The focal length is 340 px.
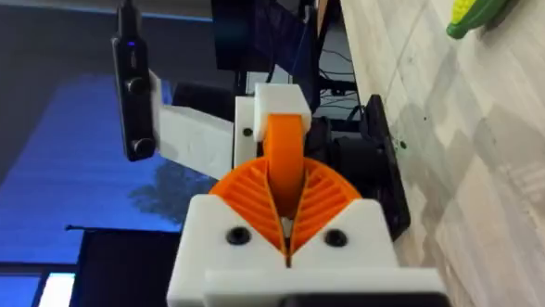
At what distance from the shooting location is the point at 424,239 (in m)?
0.345

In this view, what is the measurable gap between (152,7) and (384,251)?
135.30 inches

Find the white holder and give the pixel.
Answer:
(275, 108)

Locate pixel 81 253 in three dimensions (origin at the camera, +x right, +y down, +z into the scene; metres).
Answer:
(-0.867, 0.454, 1.565)

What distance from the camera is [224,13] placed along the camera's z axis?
5.507 ft

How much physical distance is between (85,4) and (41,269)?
242.6 centimetres

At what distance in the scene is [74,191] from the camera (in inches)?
97.33

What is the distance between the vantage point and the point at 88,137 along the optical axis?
2.666 metres

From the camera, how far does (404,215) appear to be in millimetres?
378

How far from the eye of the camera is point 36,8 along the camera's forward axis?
10.582ft

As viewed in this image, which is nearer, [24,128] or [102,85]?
[24,128]

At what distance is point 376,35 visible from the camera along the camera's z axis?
1.665 feet

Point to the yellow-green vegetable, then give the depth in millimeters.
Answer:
(479, 6), 241 millimeters

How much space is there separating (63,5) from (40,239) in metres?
2.227

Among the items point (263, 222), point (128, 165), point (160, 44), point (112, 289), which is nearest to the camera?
point (263, 222)

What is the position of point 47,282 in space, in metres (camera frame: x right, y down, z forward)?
(-1.427, 0.819, 2.202)

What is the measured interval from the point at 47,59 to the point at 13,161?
982 mm

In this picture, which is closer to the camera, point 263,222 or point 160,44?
point 263,222

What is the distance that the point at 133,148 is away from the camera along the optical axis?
336 millimetres
